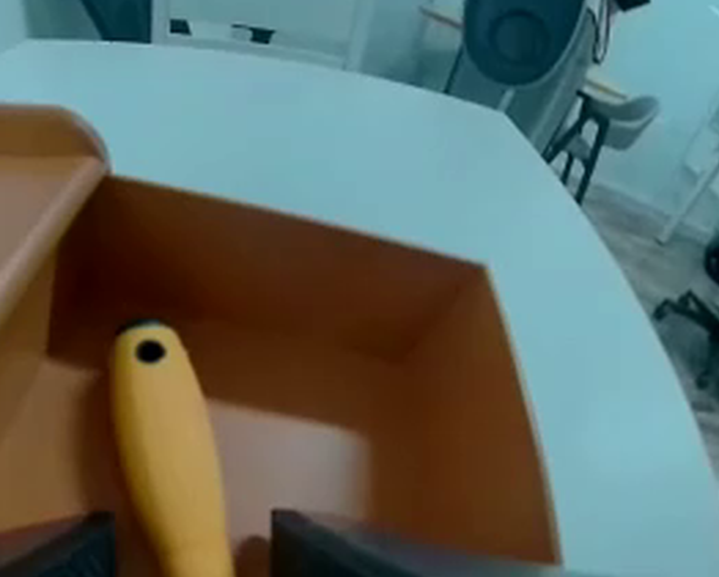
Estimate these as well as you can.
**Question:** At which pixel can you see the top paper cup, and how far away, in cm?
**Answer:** I don't see any top paper cup in this image.

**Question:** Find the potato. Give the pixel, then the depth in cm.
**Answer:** I'd need a view that shows the potato, and this one doesn't.

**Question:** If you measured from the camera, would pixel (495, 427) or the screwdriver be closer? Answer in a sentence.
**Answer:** For pixel (495, 427) versus the screwdriver, closer to the camera is the screwdriver.

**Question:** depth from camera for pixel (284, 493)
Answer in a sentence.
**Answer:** Measured from the camera, pixel (284, 493) is 11 centimeters away.

